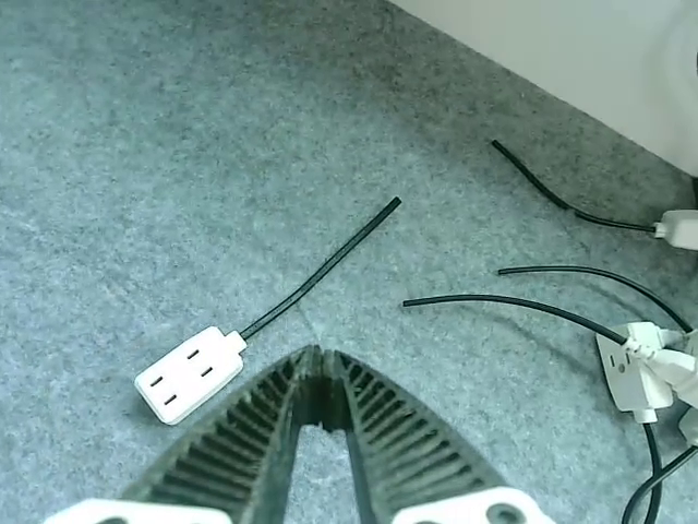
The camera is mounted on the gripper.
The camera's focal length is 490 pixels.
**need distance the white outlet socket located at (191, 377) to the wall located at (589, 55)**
13.0 inches

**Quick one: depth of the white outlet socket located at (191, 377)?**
10.0 inches

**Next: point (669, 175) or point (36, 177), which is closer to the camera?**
point (36, 177)

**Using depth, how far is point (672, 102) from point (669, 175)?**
2.1 inches

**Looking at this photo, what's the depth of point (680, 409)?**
11.9 inches

